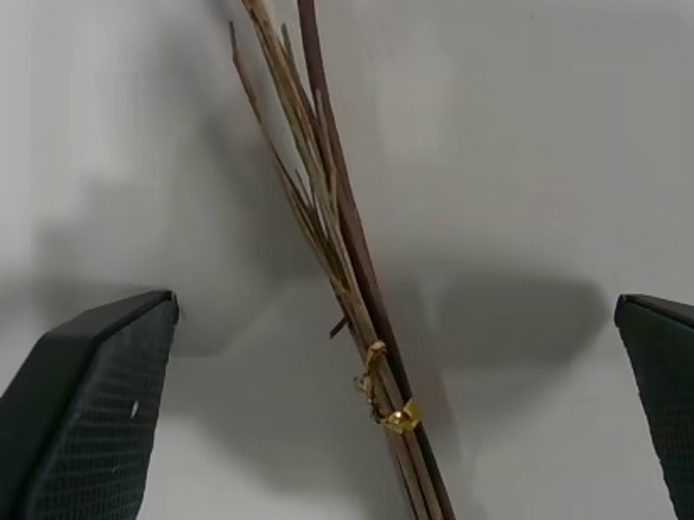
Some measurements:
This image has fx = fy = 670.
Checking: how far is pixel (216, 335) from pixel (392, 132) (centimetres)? approximately 4.3 centimetres
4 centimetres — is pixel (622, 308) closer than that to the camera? no
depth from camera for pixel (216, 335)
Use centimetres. approximately 10.9 centimetres
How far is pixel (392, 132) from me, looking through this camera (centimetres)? approximately 10.5 centimetres
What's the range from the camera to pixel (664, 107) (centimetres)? approximately 10.6 centimetres
